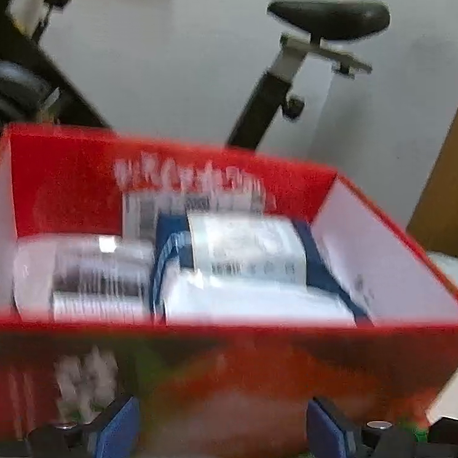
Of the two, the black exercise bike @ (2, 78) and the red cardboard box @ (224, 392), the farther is the black exercise bike.
